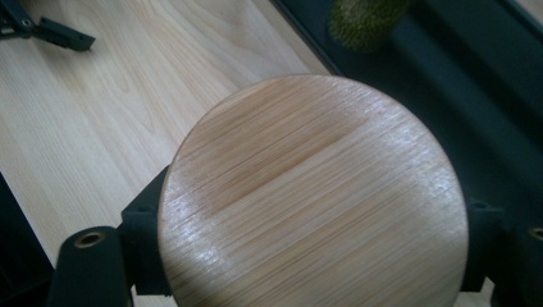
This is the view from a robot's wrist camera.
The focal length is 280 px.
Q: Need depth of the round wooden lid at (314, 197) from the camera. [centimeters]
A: 6.8 cm.
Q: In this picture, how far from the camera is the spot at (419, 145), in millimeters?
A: 71 mm.
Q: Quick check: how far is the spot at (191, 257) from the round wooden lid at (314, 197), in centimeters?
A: 3.3 cm.
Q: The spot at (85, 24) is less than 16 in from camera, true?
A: Yes.
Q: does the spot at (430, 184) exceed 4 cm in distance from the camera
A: Yes.
